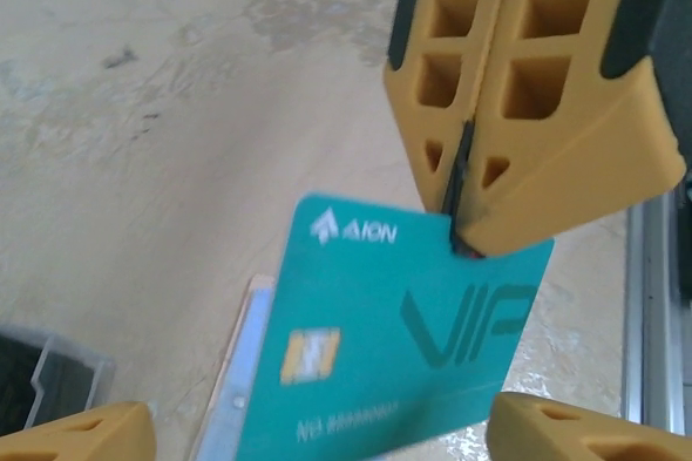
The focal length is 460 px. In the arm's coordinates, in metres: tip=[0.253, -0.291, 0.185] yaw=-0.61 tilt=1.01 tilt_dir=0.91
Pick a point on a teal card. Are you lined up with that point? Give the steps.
Teal card: at (399, 345)
Going straight down, the gripper lands at: (315, 414)
Offset right in the picture ~ 0.015 m
Offset up in the picture ~ 0.010 m
Picture right, in the arm's axes = (cos(yaw), sin(yaw)) = (cos(-0.61), sin(-0.61)) = (0.820, -0.573)
Picture up, in the arm's axes = (-sin(yaw), cos(yaw)) = (0.573, 0.820)
Move = offset right * picture right + offset up * picture up = 0.015 * (0.820, -0.573) + 0.010 * (0.573, 0.820) = (0.018, 0.000) m
Goal = tip + move = (0.253, -0.291) + (0.018, 0.000) = (0.271, -0.291) m
Length of the move = sqrt(0.018**2 + 0.000**2) = 0.018 m
Lined up (within 0.02 m)? 0.018 < 0.02, so yes
